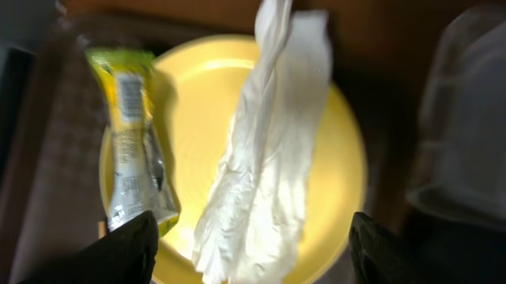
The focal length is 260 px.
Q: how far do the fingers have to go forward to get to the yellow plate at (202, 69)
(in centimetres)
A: 12.9 centimetres.
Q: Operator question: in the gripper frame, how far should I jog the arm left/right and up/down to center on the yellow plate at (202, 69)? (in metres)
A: 0.037 metres left and 0.039 metres up.
